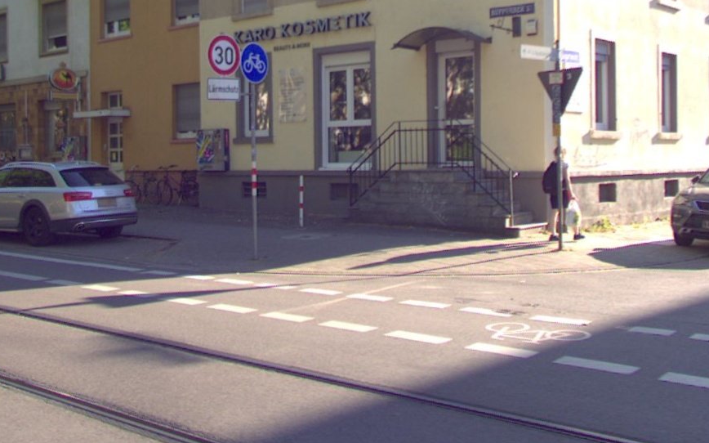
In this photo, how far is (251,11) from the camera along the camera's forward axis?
1899cm

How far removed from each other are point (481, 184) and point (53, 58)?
16287mm

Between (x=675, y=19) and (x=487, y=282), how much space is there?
12408 mm

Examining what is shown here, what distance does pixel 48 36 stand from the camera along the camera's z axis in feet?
84.4

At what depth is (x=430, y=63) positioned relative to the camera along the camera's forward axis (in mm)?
16421

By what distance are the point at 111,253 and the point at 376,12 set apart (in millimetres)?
7759

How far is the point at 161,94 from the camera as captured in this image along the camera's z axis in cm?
2225

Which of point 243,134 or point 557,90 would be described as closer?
point 557,90

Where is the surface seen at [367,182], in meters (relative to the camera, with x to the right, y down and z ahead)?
(0.26, -0.82, 17.54)

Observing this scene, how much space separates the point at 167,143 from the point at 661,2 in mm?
12891

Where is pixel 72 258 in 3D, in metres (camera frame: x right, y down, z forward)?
(-4.40, 0.58, 12.43)

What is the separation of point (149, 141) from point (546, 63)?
12.0 m

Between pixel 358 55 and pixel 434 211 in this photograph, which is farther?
pixel 358 55

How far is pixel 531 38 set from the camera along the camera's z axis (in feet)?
50.0

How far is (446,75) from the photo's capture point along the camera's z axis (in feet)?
54.3

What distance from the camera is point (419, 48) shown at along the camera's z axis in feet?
54.3

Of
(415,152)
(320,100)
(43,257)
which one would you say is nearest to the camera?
(43,257)

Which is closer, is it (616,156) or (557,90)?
(557,90)

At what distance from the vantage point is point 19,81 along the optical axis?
86.7ft

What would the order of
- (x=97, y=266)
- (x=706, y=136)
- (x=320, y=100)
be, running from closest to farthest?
(x=97, y=266) → (x=320, y=100) → (x=706, y=136)

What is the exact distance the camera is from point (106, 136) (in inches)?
953

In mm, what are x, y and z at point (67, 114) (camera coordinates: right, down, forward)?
(-9093, -3254, 24869)

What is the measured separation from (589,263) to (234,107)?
1029 cm
